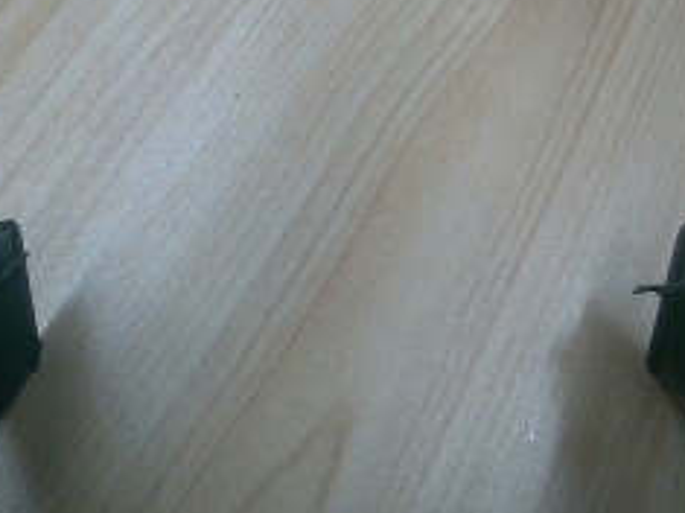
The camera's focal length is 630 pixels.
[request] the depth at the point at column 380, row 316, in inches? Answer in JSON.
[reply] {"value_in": 3.9}
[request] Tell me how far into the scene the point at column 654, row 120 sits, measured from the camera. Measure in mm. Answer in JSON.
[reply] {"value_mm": 119}
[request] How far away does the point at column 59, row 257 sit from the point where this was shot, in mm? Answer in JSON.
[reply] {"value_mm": 99}
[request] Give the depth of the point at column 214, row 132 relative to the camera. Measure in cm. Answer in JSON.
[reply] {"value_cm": 11.1}
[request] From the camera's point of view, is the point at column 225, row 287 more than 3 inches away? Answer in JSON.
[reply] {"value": true}
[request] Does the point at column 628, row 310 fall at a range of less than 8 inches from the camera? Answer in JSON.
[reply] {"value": true}
